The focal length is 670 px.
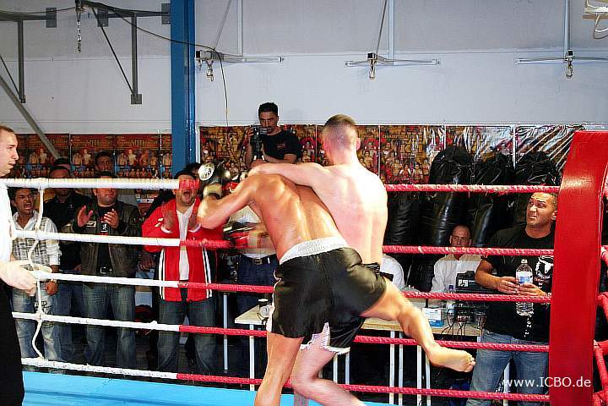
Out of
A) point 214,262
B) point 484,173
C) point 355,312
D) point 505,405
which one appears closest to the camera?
point 355,312

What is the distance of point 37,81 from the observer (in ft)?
21.7

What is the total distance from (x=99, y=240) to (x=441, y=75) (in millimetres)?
3862

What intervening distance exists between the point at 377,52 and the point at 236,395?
378 centimetres

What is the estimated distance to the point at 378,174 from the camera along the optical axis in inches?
237

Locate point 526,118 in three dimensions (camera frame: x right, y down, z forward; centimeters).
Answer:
(189, -71, 571)

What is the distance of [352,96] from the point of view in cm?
595

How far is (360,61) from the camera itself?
19.4ft

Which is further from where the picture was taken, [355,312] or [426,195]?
[426,195]

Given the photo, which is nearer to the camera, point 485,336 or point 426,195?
point 485,336

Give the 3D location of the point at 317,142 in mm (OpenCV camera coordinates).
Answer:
(117, -541, 6027)

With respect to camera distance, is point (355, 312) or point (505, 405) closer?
point (355, 312)

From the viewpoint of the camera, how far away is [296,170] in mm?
2299

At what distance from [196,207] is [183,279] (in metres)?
0.57

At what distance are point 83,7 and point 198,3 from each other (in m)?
1.05

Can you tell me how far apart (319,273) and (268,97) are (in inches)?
162

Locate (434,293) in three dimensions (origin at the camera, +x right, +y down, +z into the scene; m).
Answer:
(0.51, 0.36, 2.65)

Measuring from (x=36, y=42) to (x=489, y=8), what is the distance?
4294 mm

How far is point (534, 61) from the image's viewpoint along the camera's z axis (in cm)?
563

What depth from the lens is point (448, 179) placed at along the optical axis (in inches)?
207

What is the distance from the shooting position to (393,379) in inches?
152

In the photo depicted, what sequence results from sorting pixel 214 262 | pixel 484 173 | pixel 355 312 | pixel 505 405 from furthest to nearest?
pixel 484 173 → pixel 214 262 → pixel 505 405 → pixel 355 312

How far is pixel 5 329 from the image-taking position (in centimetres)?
225
